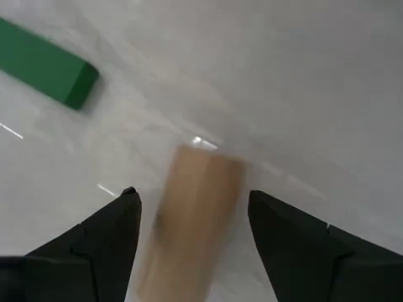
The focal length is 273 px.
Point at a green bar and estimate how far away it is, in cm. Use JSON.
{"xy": [29, 57], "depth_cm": 14.2}
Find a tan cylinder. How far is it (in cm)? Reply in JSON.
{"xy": [190, 219], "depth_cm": 11.9}
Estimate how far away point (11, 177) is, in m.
0.16
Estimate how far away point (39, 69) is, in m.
0.14
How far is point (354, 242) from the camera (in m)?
0.06
